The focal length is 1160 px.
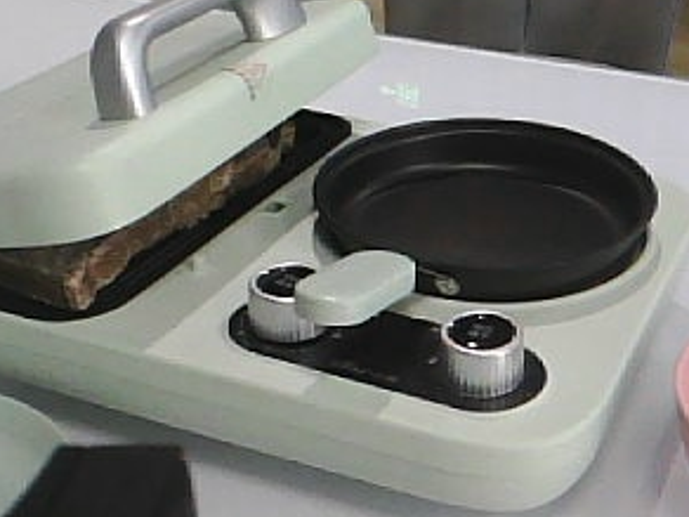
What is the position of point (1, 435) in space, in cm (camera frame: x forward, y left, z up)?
(50.3, 14.0, -7.2)

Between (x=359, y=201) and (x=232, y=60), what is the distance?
95 millimetres

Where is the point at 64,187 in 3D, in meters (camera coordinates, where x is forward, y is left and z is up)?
(0.454, 0.105, 0.027)

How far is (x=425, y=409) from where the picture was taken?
1.404ft

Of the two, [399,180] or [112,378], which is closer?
[112,378]

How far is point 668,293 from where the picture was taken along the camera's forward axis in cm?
52.1

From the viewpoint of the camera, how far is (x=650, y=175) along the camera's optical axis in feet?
1.83

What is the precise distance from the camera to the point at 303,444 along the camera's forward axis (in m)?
0.45

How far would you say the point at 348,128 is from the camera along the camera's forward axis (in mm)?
661

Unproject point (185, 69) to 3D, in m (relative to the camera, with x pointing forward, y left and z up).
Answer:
(0.544, 0.073, 0.087)

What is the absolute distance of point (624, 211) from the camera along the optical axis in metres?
0.55

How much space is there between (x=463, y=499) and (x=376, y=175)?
214 millimetres

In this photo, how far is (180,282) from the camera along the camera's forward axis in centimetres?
51.5

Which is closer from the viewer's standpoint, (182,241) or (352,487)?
(352,487)

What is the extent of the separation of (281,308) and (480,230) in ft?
0.45

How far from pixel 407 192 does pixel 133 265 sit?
0.483 ft

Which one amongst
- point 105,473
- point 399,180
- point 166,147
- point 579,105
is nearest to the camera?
point 105,473

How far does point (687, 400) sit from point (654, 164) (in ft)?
1.14

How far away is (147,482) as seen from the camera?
3.95 inches

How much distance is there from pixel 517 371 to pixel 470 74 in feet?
1.69

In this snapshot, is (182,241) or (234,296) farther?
(182,241)

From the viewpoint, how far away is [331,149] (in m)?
0.64

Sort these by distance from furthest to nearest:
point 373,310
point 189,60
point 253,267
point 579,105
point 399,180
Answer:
1. point 579,105
2. point 399,180
3. point 189,60
4. point 253,267
5. point 373,310
